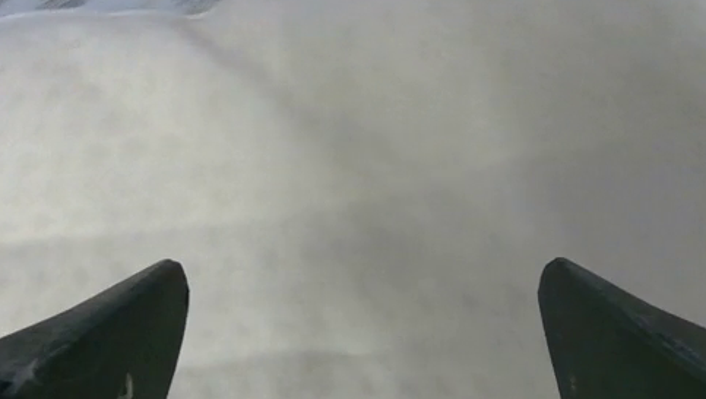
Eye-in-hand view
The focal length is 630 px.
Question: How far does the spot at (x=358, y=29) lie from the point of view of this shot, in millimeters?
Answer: 216 mm

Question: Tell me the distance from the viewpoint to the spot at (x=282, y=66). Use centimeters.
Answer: 22.4 cm

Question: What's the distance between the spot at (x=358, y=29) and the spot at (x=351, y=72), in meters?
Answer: 0.015 m

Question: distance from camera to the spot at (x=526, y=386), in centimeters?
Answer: 19.2 cm

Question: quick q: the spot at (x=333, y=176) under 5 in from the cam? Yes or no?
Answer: no

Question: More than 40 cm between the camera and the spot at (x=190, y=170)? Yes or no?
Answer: no

